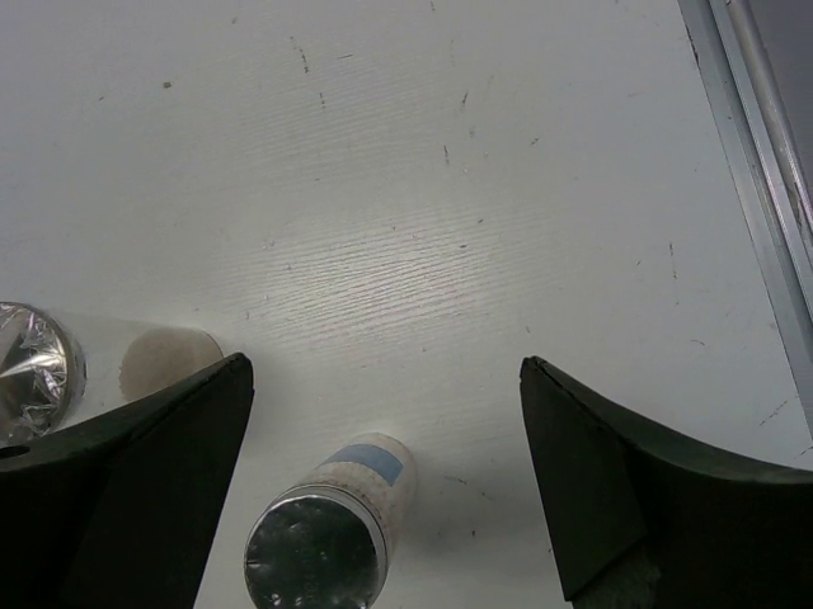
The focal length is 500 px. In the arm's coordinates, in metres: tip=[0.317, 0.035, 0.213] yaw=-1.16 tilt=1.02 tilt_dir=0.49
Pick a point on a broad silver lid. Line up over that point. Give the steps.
Broad silver lid: at (41, 362)
Spot straight below the gripper: (431, 373)
Gap right in the image ≈ -0.159 m
Gap up in the image ≈ 0.001 m
Image right, in the arm's axes = (cos(yaw), sin(yaw)) = (cos(-1.16), sin(-1.16)) = (0.399, -0.917)
Image up, in the arm's axes = (-sin(yaw), cos(yaw)) = (0.917, 0.399)
Move = gap right × image right + gap up × image up = -0.159 × (0.399, -0.917) + 0.001 × (0.917, 0.399) = (-0.063, 0.146) m
Target = tip + move = (0.317, 0.035) + (-0.063, 0.146) = (0.254, 0.181) m
Length of the move = √((-0.063)² + 0.146²) = 0.159 m
Lined up to begin with (within 0.02 m)? 0.159 ≥ 0.02, so no
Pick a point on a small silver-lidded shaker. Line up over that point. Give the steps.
Small silver-lidded shaker: at (320, 548)
Spot straight below the gripper: (431, 373)
Gap right in the image ≈ -0.033 m
Gap up in the image ≈ -0.072 m
Image right, in the arm's axes = (cos(yaw), sin(yaw)) = (cos(-1.16), sin(-1.16)) = (0.399, -0.917)
Image up, in the arm's axes = (-sin(yaw), cos(yaw)) = (0.917, 0.399)
Move = gap right × image right + gap up × image up = -0.033 × (0.399, -0.917) + (-0.072) × (0.917, 0.399) = (-0.079, 0.002) m
Target = tip + move = (0.317, 0.035) + (-0.079, 0.002) = (0.238, 0.037) m
Length of the move = √((-0.079)² + 0.002²) = 0.079 m
Lined up to begin with (within 0.02 m)? 0.079 ≥ 0.02, so no
